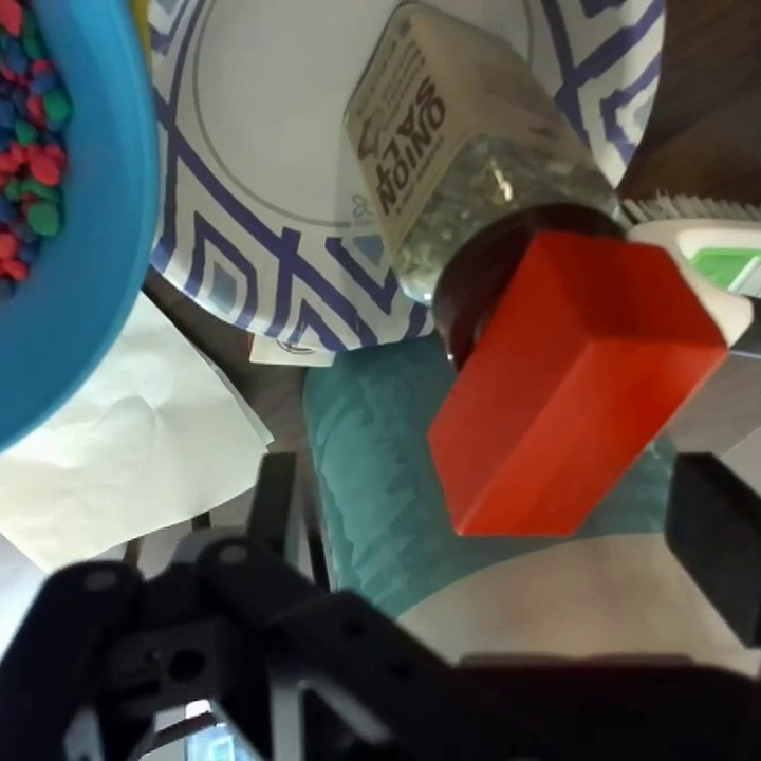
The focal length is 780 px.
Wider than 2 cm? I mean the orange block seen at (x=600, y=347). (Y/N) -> Y
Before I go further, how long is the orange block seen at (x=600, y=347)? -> 6.7 cm
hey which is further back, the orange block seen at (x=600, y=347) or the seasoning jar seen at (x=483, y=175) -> the seasoning jar
